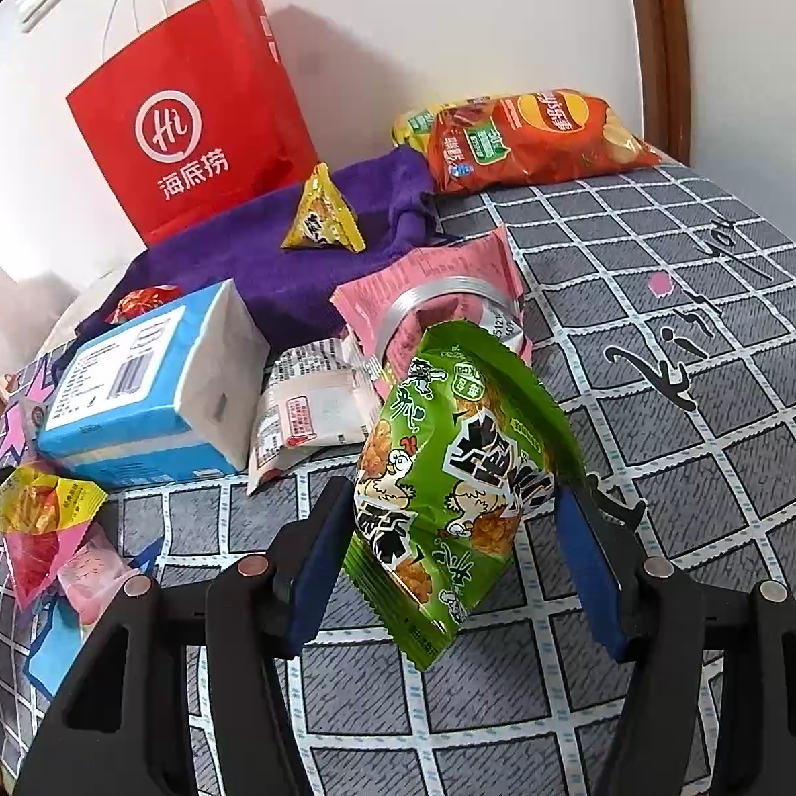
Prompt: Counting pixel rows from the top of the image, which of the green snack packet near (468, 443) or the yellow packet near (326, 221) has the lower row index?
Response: the yellow packet

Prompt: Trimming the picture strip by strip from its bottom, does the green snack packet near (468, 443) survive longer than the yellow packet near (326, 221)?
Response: no

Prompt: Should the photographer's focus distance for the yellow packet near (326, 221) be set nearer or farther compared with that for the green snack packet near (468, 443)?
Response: farther

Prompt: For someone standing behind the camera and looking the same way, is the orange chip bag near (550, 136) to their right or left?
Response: right

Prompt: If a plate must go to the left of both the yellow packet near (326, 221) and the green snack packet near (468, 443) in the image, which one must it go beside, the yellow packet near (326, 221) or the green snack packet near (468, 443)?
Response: the yellow packet

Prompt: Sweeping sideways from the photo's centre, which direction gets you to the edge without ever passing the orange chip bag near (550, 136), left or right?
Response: left

